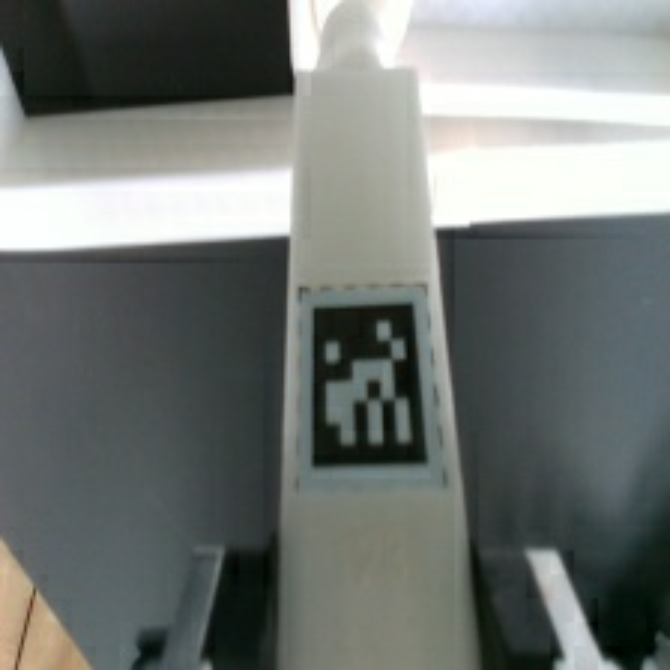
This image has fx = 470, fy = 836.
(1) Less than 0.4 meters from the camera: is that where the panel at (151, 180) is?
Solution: yes
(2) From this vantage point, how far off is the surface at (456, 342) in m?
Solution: 0.276
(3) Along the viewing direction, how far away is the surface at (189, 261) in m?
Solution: 0.258
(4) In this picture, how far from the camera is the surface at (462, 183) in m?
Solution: 0.194
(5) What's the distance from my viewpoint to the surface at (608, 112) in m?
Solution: 0.181
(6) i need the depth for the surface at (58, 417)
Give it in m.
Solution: 0.320
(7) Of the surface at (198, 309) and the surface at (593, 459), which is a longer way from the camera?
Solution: surface at (593, 459)
